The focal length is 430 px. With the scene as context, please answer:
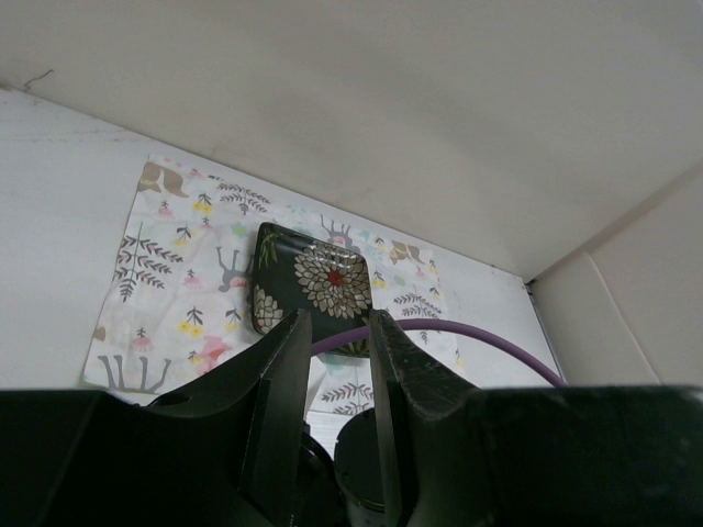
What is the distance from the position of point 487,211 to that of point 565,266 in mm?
317

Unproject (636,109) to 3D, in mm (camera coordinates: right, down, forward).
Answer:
(462, -263, 697)

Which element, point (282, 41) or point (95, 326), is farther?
point (282, 41)

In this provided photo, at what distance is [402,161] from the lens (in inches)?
28.65

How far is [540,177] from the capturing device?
795 millimetres

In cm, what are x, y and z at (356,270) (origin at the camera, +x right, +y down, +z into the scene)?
(0.3, 0.1, 69.9)

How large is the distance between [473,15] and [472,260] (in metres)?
0.533

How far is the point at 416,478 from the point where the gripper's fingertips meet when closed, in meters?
0.091

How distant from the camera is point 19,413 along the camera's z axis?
0.033 meters

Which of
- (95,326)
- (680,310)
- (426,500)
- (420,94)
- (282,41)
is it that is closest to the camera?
(426,500)

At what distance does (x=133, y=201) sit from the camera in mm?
557

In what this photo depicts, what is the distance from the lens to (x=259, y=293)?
56.8 centimetres

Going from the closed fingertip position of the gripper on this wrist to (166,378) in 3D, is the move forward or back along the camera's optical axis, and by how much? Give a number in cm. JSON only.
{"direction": "forward", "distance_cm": 30.9}

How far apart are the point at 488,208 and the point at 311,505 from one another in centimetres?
70.0

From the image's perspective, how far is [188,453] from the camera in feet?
0.165

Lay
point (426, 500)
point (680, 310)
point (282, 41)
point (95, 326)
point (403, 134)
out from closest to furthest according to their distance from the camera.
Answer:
point (426, 500) → point (95, 326) → point (282, 41) → point (403, 134) → point (680, 310)

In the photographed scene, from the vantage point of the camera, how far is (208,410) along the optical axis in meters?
0.063

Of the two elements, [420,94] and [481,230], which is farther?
[481,230]

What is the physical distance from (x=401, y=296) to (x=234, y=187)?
0.330 metres

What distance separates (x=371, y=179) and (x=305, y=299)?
0.259 meters

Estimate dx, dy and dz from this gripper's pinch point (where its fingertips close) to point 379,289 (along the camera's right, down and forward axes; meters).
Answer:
(0.048, 0.017, 0.577)

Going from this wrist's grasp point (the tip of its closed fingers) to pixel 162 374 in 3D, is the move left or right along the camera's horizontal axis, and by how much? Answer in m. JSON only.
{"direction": "left", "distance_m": 0.201}

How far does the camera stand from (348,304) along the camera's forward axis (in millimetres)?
659

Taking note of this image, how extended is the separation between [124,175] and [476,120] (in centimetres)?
52.3

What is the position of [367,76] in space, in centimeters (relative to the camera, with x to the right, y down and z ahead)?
(1.8, -27.0, 59.7)

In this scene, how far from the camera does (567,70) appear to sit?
62.4cm

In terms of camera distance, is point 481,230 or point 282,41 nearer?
point 282,41
